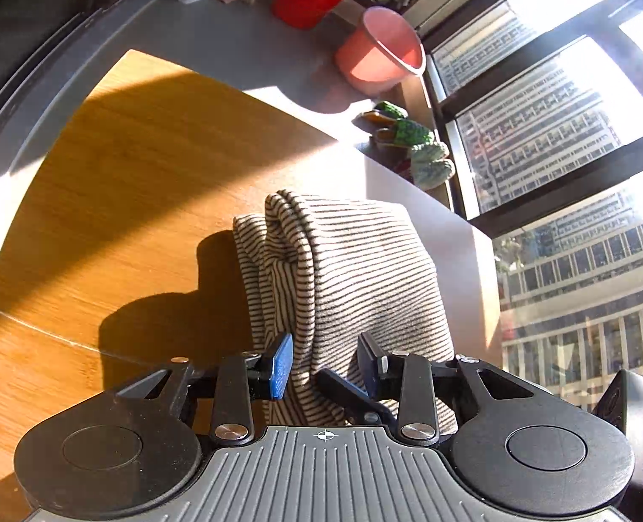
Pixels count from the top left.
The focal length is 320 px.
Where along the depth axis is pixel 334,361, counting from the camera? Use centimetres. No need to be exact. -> Maybe 14 cm.
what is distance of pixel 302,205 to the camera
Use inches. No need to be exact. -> About 6 in.
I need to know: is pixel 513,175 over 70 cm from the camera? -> Yes
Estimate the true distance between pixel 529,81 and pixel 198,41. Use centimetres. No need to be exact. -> Around 127 cm, point to point.
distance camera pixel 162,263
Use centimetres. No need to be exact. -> 17 cm from the camera.
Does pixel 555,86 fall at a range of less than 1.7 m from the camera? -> Yes
